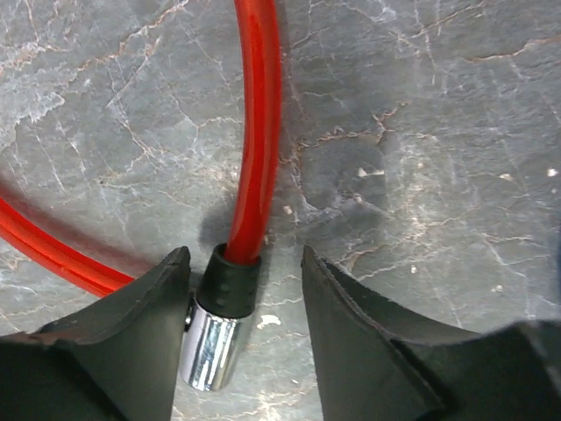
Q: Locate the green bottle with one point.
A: No green bottle visible
